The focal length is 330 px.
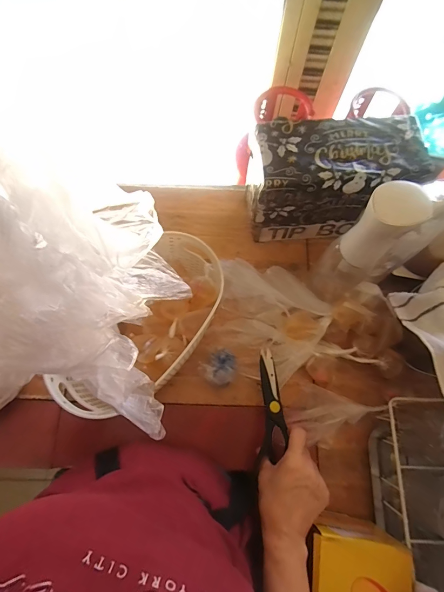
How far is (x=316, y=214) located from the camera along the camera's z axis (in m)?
0.54

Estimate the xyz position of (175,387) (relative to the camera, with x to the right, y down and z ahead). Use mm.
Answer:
(-76, 150, 539)

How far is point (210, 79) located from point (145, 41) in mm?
498

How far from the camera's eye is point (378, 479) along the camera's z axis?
1.565 feet

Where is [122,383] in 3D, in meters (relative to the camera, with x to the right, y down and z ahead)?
(-0.079, 0.070, 0.261)

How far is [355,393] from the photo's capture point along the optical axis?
528 millimetres

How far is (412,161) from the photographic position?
1.521ft

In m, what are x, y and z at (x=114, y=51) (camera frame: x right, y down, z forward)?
(-0.738, -1.667, 2.310)

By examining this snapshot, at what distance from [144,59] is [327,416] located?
8.951 ft

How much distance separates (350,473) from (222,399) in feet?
0.75

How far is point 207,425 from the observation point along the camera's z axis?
1.684 feet

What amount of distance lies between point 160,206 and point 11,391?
17.47 inches

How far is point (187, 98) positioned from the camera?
8.300 feet

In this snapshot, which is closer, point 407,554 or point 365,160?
point 407,554

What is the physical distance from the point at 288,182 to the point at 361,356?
0.30m

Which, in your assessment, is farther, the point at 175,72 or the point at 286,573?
the point at 175,72

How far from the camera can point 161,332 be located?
500mm

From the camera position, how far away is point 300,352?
53.4 cm

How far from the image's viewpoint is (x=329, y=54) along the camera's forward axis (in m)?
1.06

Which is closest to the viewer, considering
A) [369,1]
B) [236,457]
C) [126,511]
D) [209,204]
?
[126,511]

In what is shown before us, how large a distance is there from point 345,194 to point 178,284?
0.32 meters

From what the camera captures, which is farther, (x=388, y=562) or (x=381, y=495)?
(x=381, y=495)

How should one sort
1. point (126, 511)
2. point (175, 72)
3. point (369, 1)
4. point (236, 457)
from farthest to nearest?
point (175, 72) → point (369, 1) → point (236, 457) → point (126, 511)
